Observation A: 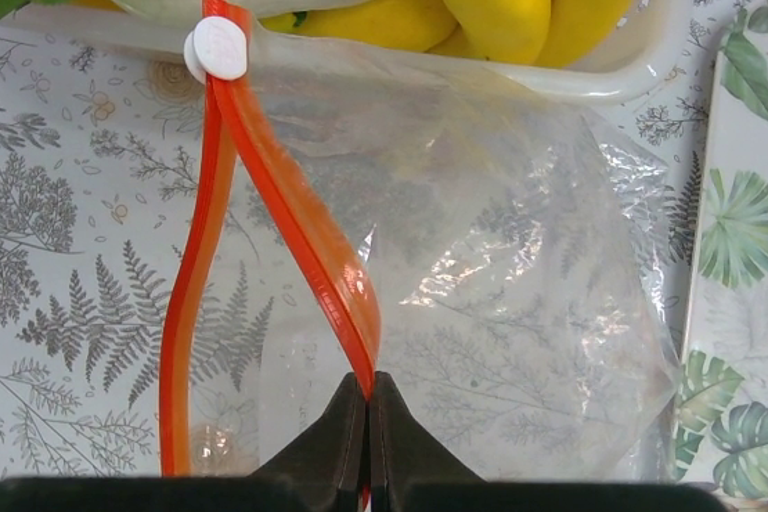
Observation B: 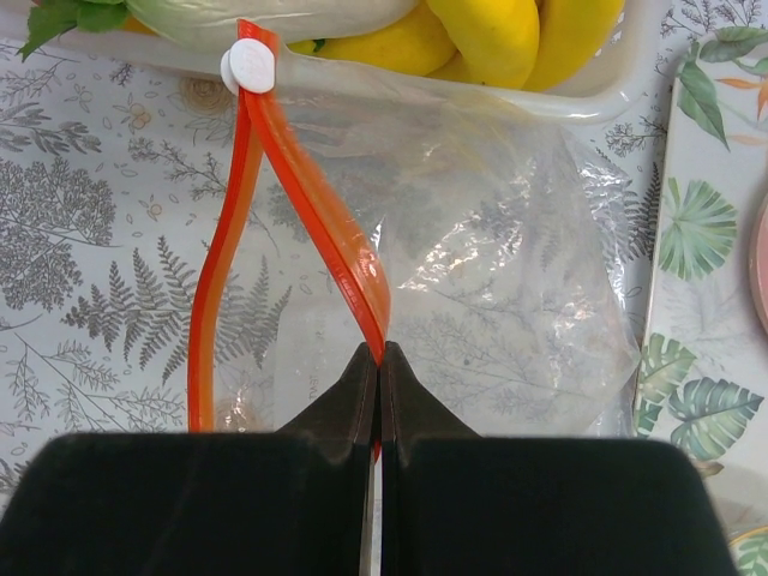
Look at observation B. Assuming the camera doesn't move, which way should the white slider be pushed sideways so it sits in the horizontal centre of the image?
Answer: right
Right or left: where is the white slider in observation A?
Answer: left
